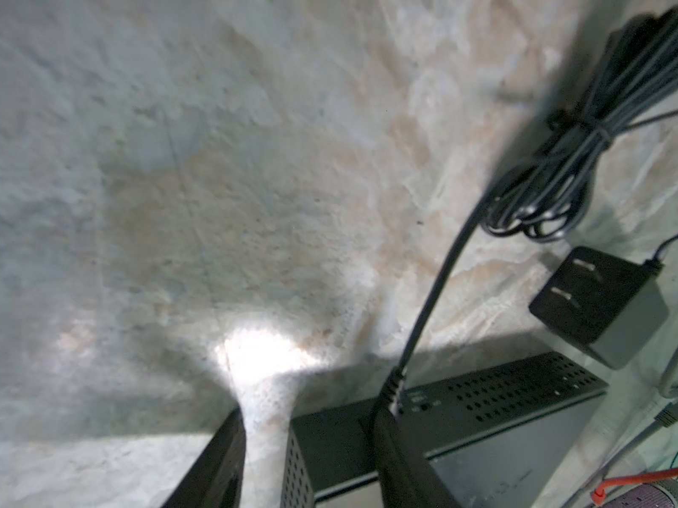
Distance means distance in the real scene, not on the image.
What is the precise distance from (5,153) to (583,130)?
139 mm

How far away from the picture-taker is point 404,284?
3.98 inches

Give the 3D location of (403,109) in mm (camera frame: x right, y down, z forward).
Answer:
(16, -35, 76)

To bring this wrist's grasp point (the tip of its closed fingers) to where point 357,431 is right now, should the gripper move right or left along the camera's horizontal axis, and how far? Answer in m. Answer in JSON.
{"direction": "right", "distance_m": 0.018}

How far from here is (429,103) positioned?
0.260ft

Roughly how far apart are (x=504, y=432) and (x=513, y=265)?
0.203 ft

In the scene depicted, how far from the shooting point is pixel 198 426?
3.32 inches

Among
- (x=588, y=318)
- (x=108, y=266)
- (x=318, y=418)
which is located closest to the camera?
(x=108, y=266)

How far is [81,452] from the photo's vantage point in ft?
0.229

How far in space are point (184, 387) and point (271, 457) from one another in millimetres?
50

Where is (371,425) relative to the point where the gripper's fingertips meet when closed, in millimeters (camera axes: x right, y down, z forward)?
(23, 5, 13)

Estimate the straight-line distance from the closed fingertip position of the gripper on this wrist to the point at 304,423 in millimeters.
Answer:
10

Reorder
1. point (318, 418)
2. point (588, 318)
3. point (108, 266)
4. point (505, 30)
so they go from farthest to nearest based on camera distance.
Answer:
point (588, 318) > point (318, 418) > point (505, 30) > point (108, 266)

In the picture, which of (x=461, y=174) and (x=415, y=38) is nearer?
(x=415, y=38)

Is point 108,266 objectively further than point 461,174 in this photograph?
No

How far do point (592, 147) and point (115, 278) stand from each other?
133mm

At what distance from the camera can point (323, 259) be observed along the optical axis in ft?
0.270

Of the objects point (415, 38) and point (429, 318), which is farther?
point (429, 318)

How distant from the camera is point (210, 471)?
0.063 meters

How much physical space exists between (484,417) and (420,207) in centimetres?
8.7

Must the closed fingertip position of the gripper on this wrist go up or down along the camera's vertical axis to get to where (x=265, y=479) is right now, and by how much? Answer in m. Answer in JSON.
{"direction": "down", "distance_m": 0.030}

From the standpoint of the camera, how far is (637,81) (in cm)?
8.9

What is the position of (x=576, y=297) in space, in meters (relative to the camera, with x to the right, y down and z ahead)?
(0.098, 0.017, 0.131)

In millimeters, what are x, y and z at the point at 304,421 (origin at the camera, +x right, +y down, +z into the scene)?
(-13, 57, 102)

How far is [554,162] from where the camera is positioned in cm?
9.4

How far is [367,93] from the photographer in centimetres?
7.0

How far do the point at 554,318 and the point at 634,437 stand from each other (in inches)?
14.23
